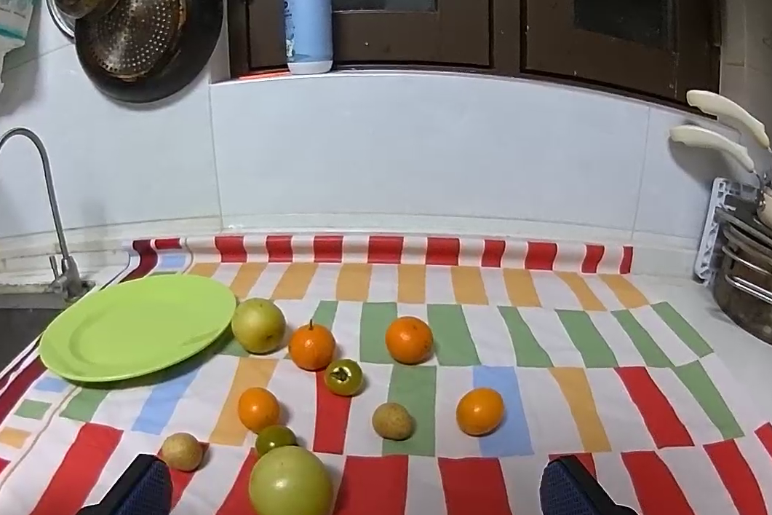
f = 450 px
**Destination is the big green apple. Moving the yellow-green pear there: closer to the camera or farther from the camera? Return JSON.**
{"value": "closer"}

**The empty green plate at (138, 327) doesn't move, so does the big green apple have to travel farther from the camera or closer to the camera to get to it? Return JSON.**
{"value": "farther"}

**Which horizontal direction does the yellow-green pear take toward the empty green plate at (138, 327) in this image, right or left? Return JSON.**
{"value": "left"}

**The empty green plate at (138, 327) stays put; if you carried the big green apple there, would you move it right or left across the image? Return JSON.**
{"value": "left"}

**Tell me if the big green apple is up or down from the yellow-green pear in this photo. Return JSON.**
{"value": "down"}

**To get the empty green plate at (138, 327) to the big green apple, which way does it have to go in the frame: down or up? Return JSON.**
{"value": "down"}

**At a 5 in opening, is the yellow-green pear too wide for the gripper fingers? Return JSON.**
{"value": false}

